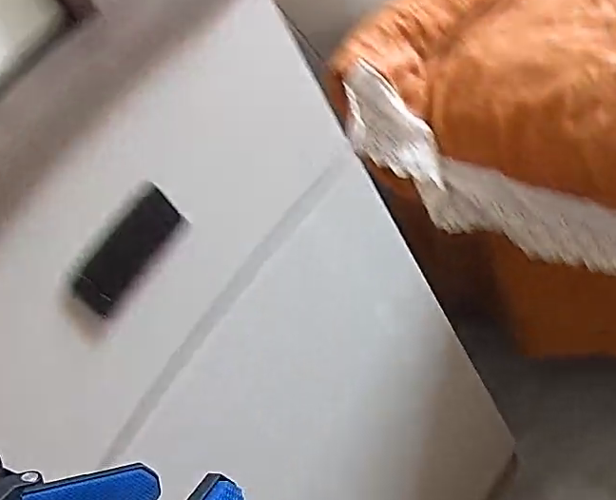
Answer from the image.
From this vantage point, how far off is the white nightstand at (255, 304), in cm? 39.2
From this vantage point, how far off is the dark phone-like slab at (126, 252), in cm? 32.1
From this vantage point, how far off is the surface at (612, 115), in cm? 46.7
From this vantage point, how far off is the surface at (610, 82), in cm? 48.1
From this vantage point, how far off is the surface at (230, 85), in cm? 33.9
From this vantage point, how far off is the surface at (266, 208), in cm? 38.1
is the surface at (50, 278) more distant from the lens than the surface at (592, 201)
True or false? False.
